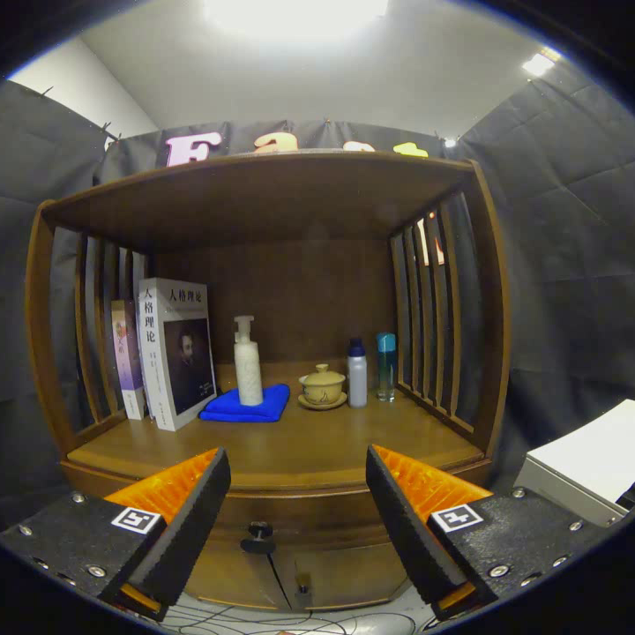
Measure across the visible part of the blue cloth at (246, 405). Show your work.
Physical size ≈ 14.9 cm
Endpoints: (201, 411), (286, 401)
Size in the image = √((286 − 201)² + (411 − 401)²) = 86 px
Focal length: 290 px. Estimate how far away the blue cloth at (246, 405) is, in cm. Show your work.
Depth = focal length × physical size / size in the image = 290 × 14.9 / 86 = 50.2 cm
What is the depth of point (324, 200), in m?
0.355
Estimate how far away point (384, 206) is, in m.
0.374
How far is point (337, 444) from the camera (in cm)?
35.1
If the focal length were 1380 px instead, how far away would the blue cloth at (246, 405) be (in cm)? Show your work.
Depth = focal length × physical size / size in the image = 1380 × 14.9 / 86 = 239.1 cm
